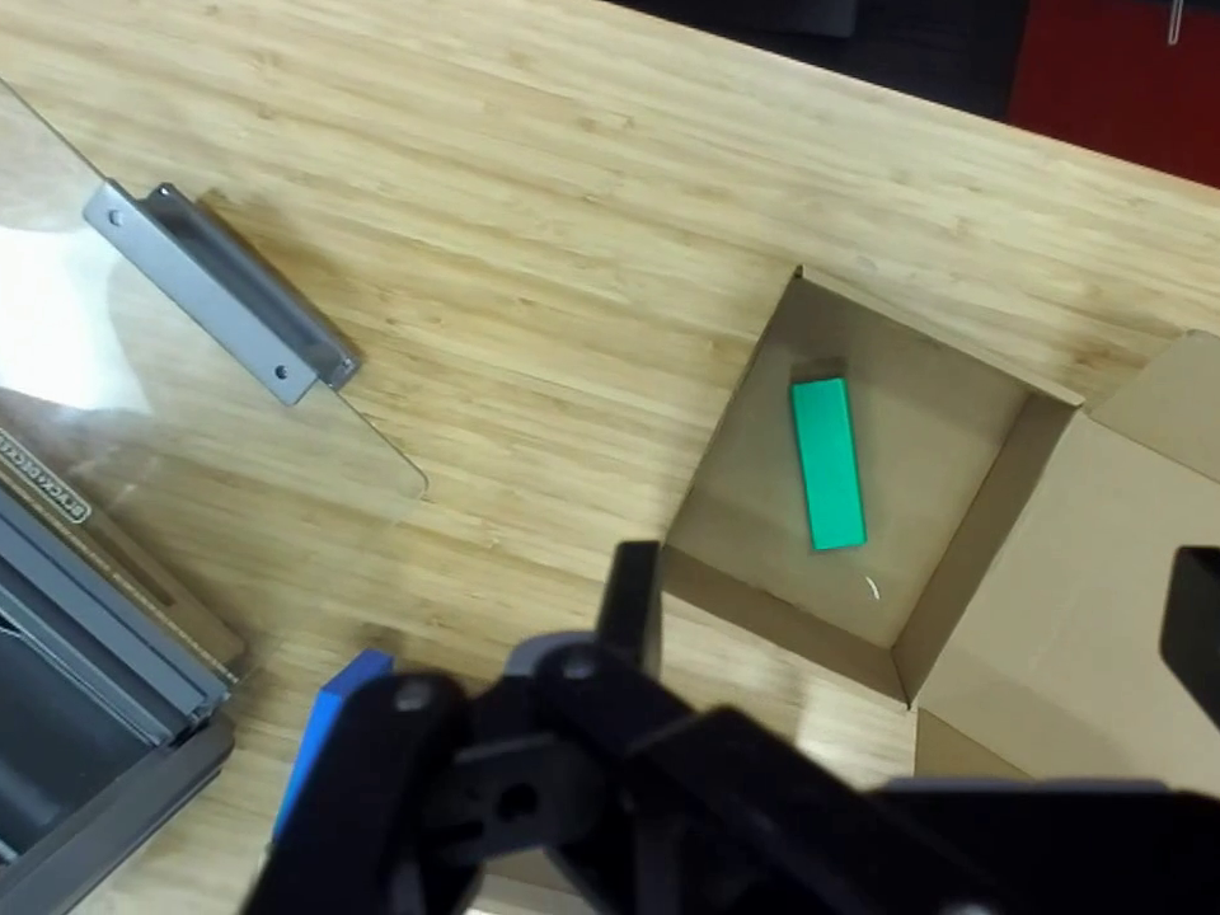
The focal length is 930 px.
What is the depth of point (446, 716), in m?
0.104
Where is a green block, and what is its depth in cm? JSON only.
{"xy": [822, 417], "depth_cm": 48.6}
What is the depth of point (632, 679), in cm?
11.3
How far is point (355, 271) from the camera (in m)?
0.498
